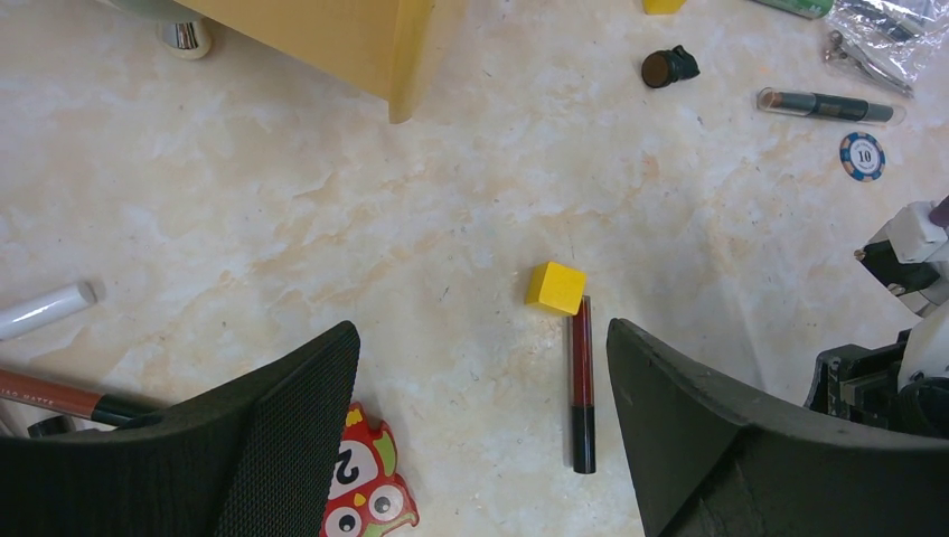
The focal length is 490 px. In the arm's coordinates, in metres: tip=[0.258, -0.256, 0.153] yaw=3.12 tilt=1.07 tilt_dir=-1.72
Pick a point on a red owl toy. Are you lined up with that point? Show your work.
Red owl toy: pixel (370, 506)
Spot straight below the gripper: (427, 344)
Error right in the image: about -0.029 m
Error up in the image: about -0.082 m
Image right, in the arm's axes = (cos(yaw), sin(yaw)) = (cos(3.12), sin(3.12)) = (-1.000, 0.022)
Image up, in the arm's axes = (-sin(yaw), cos(yaw)) = (-0.022, -1.000)
Move = error right * image right + error up * image up = -0.029 * (-1.000, 0.022) + (-0.082) * (-0.022, -1.000) = (0.031, 0.081) m
New position = tip + move = (0.258, -0.256) + (0.031, 0.081) = (0.289, -0.175) m
Distance to move = sqrt(0.031^2 + 0.081^2) = 0.087 m
Lined up (within 0.02 m)? 0.087 >= 0.02, so no
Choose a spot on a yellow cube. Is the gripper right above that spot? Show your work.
Yellow cube: pixel (558, 282)
Spot straight below the gripper: (427, 344)
Error right in the image: about 0.071 m
Error up in the image: about 0.036 m
Image right, in the arm's axes = (cos(yaw), sin(yaw)) = (cos(3.12), sin(3.12)) = (-1.000, 0.022)
Image up, in the arm's axes = (-sin(yaw), cos(yaw)) = (-0.022, -1.000)
Move = error right * image right + error up * image up = 0.071 * (-1.000, 0.022) + 0.036 * (-0.022, -1.000) = (-0.072, -0.034) m
New position = tip + move = (0.258, -0.256) + (-0.072, -0.034) = (0.186, -0.290) m
Distance to move = sqrt((-0.072)^2 + (-0.034)^2) = 0.080 m
Lined up (within 0.02 m)? 0.080 >= 0.02, so no
